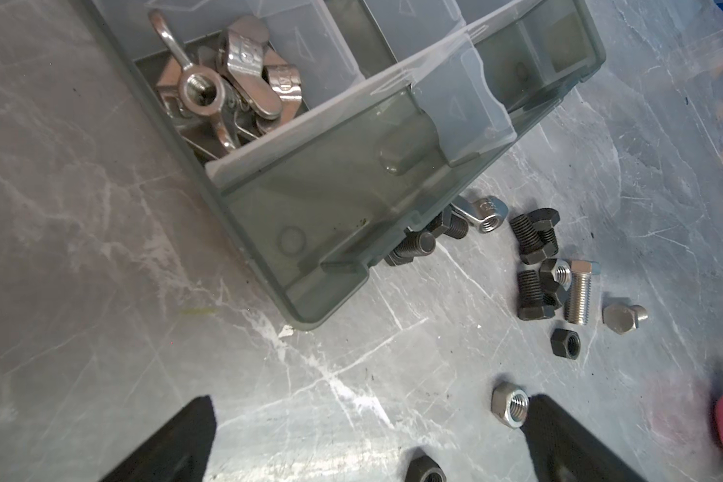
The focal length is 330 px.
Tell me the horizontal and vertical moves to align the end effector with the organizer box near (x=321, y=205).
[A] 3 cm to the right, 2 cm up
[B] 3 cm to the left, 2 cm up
[B]
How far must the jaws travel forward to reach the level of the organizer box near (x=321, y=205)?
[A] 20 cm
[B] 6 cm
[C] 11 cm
[C]
